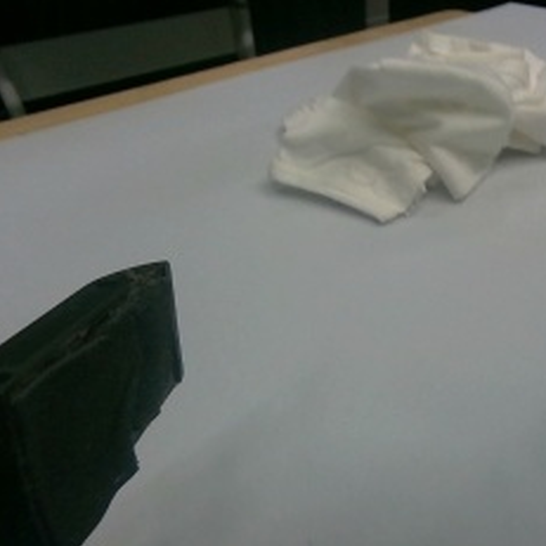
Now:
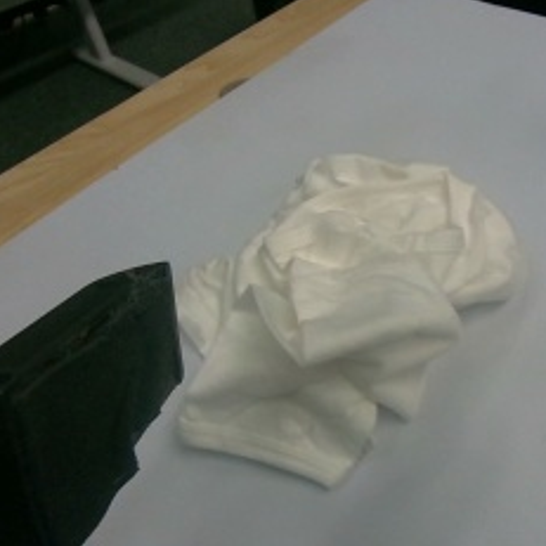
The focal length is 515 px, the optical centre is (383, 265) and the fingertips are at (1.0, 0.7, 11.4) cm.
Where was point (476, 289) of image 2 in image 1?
[529, 109]
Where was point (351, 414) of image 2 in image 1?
[408, 166]
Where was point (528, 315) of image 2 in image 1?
out of view
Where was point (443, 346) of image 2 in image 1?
[497, 123]
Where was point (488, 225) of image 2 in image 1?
out of view
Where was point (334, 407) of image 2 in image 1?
[395, 163]
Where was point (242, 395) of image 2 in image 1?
[324, 147]
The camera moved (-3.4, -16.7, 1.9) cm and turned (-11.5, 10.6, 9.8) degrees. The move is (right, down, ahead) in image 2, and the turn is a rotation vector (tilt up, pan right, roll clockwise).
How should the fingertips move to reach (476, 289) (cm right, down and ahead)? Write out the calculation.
In image 1: (529, 109)
Lens distortion: small
With the camera's turn undone = (529, 109) rotated by (11.5, -10.6, -9.8) degrees = (400, -22)
Shift in y = -22 − 289 = -311 px
Pixels from centre = -22 − 265 = -287 px
Depth = (focal length × move down − pixels from centre × move ahead) ÷ shift = (515 × (-16.7) − (-287) × 1.9) ÷ (-311) = (-8600.5 − (-545.3)) ÷ (-311) = -8055.2 ÷ (-311) = 25.9 cm
Right of the camera = (x − centre x) × depth ÷ focal length = (476 − 383) × 25.9 ÷ 515 = 4.7 cm
Down from the camera = (y − centre y) × depth ÷ focal length = (289 − 265) × 25.9 ÷ 515 = 1.2 cm
Offset = (right, down, depth) − fingertips = (4.7, 1.2, 25.9) − (1.0, 0.7, 11.4) = (3.7, 0.5, 14.5) cm
If I closed now, would that point be between the fingertips? no
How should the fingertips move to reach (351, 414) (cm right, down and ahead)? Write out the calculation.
In image 1: (408, 166)
Lens distortion: small
With the camera's turn undone = (408, 166) rotated by (11.5, -10.6, -9.8) degrees = (283, 57)
Shift in y = 57 − 414 = -357 px
Pixels from centre = 57 − 265 = -208 px
Depth = (focal length × move down − pixels from centre × move ahead) ÷ shift = (515 × (-16.7) − (-208) × 1.9) ÷ (-357) = (-8600.5 − (-395.2)) ÷ (-357) = -8205.3 ÷ (-357) = 23.0 cm
Right of the camera = (x − centre x) × depth ÷ focal length = (351 − 383) × 23.0 ÷ 515 = -1.4 cm
Down from the camera = (y − centre y) × depth ÷ focal length = (414 − 265) × 23.0 ÷ 515 = 6.7 cm
Offset = (right, down, depth) − fingertips = (-1.4, 6.7, 23.0) − (1.0, 0.7, 11.4) = (-2.4, 6.0, 11.6) cm
If I closed now, would that point be between the fingertips? no
